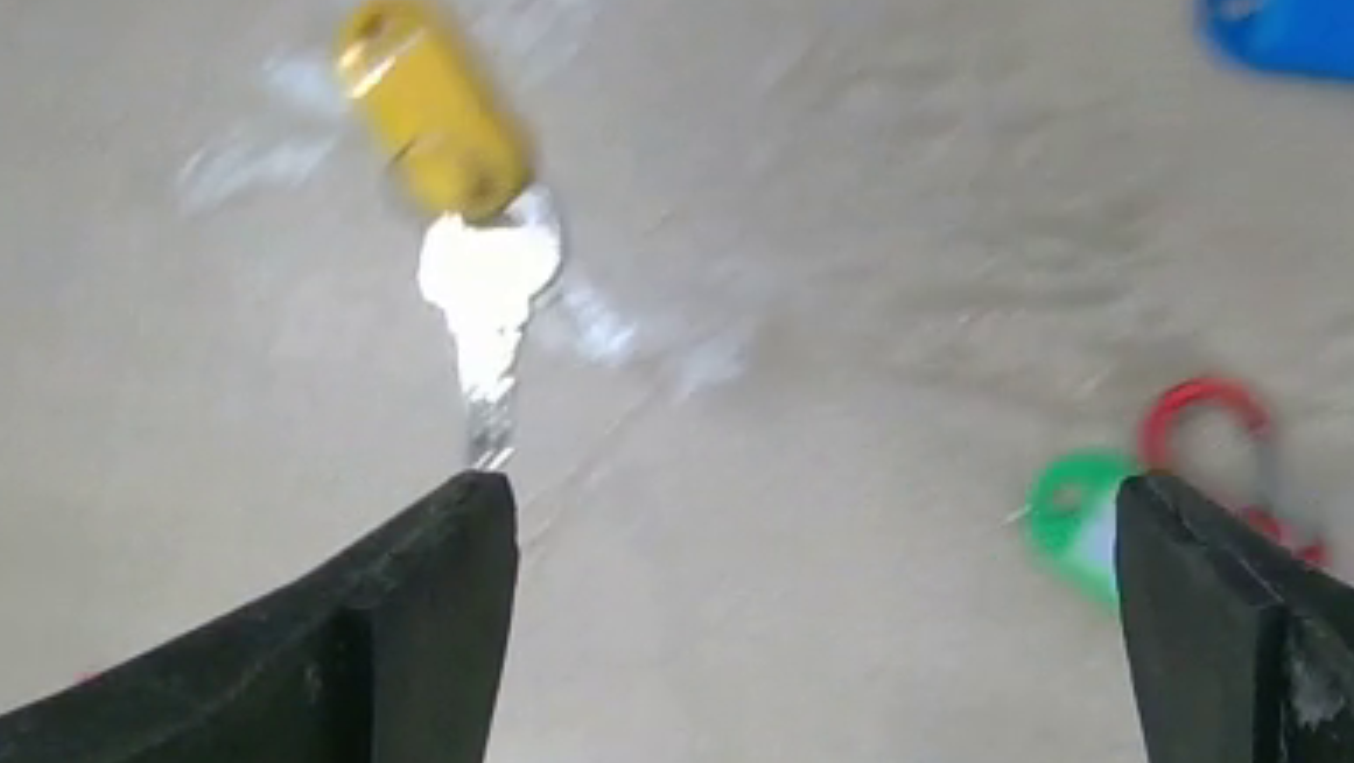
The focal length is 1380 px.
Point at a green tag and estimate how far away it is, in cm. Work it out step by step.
Pixel: (1075, 491)
Edge pixels: (1067, 576), (1087, 448)
Size in pixels = √((1087 − 1067)² + (576 − 448)²) = 130 px
True size ≈ 2.3 cm
Depth = focal length × true size / size in pixels = 1380 × 2.3 / 130 = 24.4 cm
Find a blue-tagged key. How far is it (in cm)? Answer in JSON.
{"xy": [1334, 19], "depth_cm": 23.1}
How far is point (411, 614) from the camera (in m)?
0.111
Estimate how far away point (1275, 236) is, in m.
0.238
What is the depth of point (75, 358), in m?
0.274
